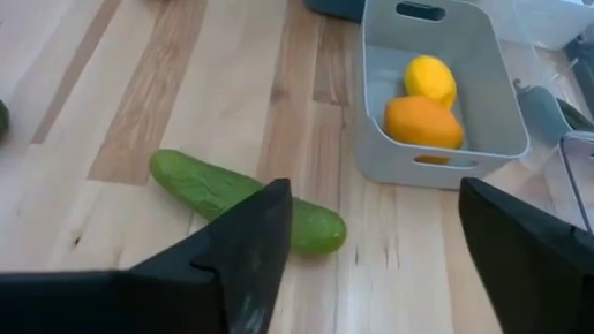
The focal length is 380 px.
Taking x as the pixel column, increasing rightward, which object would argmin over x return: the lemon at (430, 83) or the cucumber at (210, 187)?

the cucumber

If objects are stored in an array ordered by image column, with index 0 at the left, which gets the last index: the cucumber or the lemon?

the lemon

